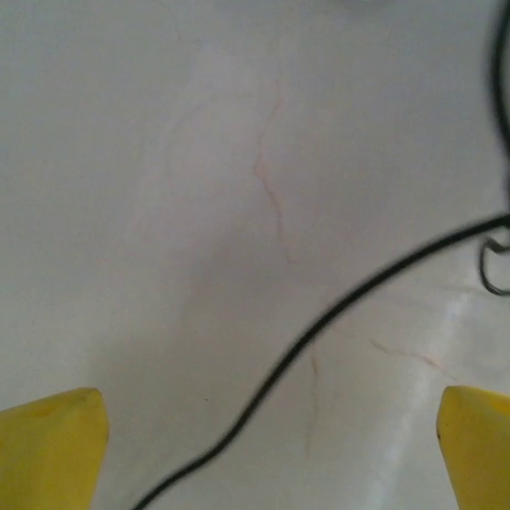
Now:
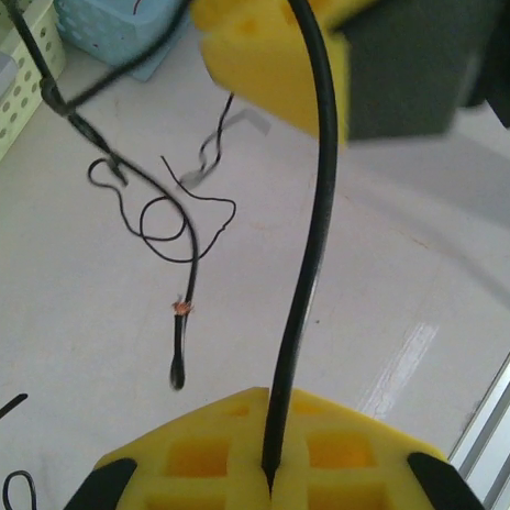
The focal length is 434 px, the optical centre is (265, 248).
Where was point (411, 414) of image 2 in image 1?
out of view
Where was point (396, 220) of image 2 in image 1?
out of view
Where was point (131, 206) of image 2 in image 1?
out of view
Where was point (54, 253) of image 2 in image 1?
out of view
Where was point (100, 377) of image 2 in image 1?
out of view
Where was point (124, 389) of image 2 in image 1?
out of view
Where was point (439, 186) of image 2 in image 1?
out of view
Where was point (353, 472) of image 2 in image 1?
on the gripper
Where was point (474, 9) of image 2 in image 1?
moved
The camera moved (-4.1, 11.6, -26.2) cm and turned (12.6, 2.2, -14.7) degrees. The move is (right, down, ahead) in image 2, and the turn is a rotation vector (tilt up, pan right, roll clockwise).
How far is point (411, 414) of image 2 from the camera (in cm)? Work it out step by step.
In image 1: out of view, so can't triangulate
Estimated depth ≈ 34.5 cm
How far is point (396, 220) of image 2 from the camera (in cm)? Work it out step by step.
In image 1: out of view, so can't triangulate
Estimated depth ≈ 38.3 cm
